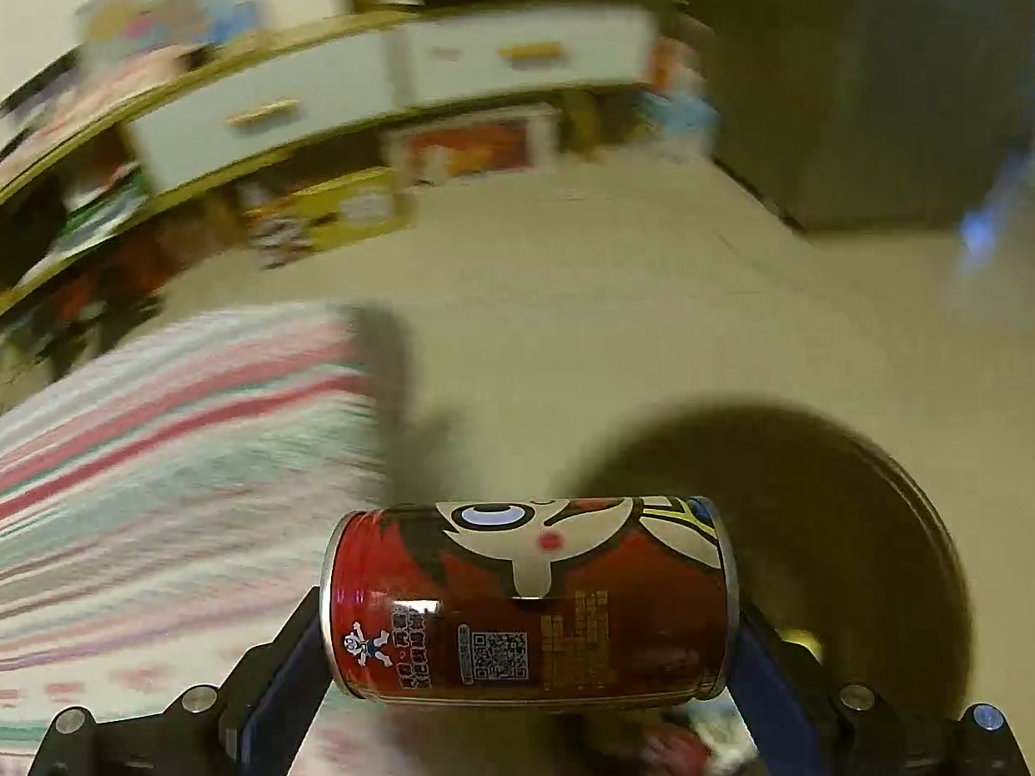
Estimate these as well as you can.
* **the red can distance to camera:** 4 inches
